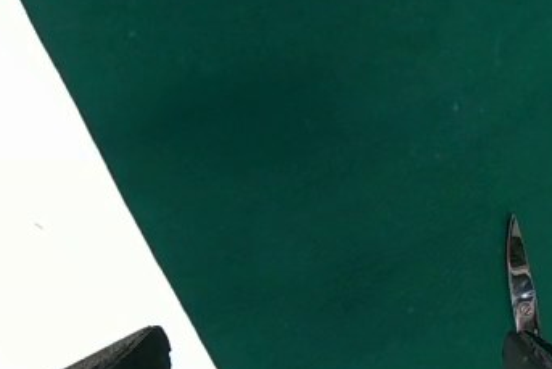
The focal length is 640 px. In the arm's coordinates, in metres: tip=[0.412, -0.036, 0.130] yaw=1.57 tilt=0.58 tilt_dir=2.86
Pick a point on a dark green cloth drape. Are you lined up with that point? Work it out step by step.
Dark green cloth drape: pixel (327, 73)
Where the gripper would land: (300, 221)
Offset right in the image ≈ 0.012 m
Offset up in the image ≈ 0.057 m
Image right, in the arm's axes = (cos(yaw), sin(yaw)) = (cos(1.57), sin(1.57)) = (0.001, 1.000)
Image up, in the arm's axes = (-sin(yaw), cos(yaw)) = (-1.000, 0.001)
Move = offset right × image right + offset up × image up = 0.012 × (0.001, 1.000) + 0.057 × (-1.000, 0.001) = (-0.057, 0.012) m
Target = tip + move = (0.412, -0.036) + (-0.057, 0.012) = (0.355, -0.024) m
Length of the move = √((-0.057)² + 0.012²) = 0.058 m
Lined up (within 0.02 m)? 0.058 ≥ 0.02, so no
